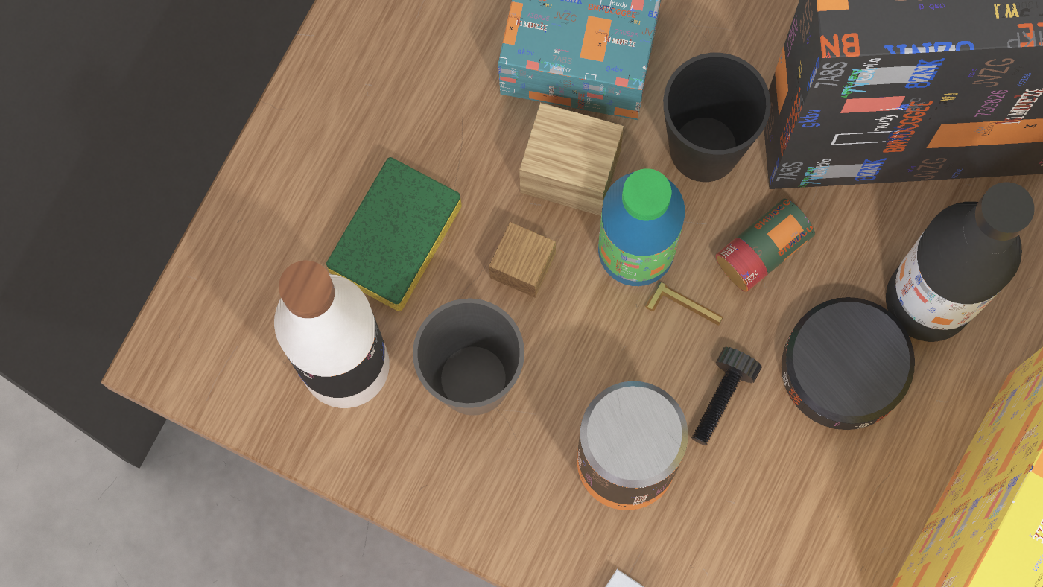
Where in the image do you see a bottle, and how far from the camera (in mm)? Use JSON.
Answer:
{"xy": [330, 335], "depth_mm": 1161}

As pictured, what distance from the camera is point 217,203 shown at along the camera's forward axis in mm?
1358

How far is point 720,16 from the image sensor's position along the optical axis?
1385mm

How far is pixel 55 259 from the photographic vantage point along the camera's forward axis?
5.455 ft

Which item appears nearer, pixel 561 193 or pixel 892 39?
pixel 892 39

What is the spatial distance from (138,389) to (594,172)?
1.122 feet

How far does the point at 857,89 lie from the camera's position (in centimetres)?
115.4

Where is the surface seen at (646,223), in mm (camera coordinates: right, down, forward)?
(78, -44, 1225)

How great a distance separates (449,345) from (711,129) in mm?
239

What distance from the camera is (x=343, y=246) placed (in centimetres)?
132.1

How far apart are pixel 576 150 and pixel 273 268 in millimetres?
225

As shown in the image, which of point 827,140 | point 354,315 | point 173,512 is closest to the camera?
point 354,315

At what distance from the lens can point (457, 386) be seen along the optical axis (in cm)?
132.3

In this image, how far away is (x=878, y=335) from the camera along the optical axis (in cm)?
129.6

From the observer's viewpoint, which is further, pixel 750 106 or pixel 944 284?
pixel 750 106

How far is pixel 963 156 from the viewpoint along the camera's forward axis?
4.278ft

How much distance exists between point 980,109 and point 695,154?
0.183m

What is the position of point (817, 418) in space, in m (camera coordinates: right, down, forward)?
(0.196, 0.083, 1.301)
